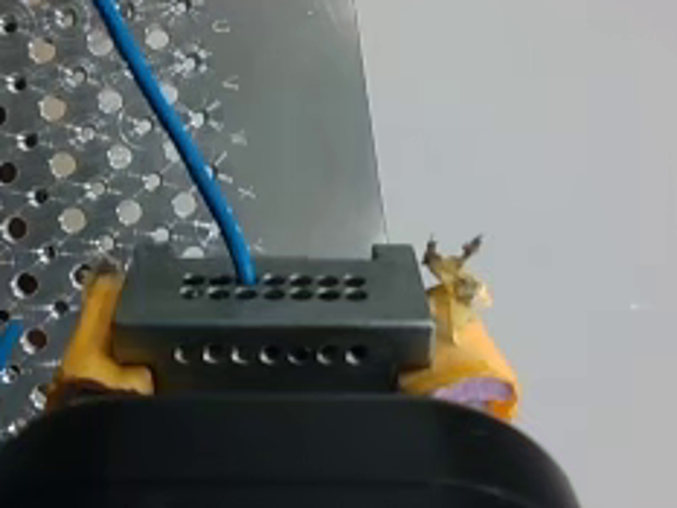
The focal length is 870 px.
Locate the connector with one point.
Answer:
[268,312]

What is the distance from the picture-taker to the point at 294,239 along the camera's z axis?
12.96 inches

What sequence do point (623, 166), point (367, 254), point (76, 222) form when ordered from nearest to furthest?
point (76, 222), point (367, 254), point (623, 166)

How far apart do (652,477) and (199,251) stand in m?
0.208

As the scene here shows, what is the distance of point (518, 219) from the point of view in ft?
1.159

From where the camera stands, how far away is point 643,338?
365 mm

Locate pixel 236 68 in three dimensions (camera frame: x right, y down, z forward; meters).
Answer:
(-0.038, -0.069, 0.323)

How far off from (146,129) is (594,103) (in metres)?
0.176

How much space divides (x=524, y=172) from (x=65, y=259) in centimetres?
18.1

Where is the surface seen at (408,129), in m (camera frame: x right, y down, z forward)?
(0.027, -0.048, 0.343)

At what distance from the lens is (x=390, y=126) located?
1.120ft

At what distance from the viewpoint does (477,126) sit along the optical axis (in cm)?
34.8

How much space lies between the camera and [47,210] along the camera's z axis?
0.311m

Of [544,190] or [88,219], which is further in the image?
[544,190]

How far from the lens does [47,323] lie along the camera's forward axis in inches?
12.29

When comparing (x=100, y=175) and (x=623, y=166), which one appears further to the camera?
(x=623, y=166)

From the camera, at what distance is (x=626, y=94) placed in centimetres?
36.0

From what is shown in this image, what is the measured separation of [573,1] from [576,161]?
6.2cm
